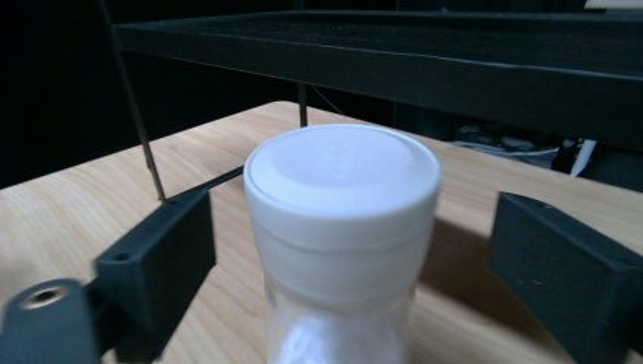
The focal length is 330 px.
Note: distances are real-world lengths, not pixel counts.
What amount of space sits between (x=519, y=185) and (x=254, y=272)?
0.22m

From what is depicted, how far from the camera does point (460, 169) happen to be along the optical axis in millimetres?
297

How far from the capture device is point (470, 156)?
1.042 ft

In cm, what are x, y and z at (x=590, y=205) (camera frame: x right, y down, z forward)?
(20.2, 1.8, 24.5)

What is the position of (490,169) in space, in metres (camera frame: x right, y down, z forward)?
(0.153, -0.011, 0.295)

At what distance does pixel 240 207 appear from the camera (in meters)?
0.26

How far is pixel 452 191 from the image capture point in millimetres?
267

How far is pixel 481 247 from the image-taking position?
0.695 feet

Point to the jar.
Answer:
(343, 243)

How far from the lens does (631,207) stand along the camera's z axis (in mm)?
241

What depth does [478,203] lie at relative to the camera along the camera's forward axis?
251 millimetres

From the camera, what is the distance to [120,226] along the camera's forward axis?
0.24m
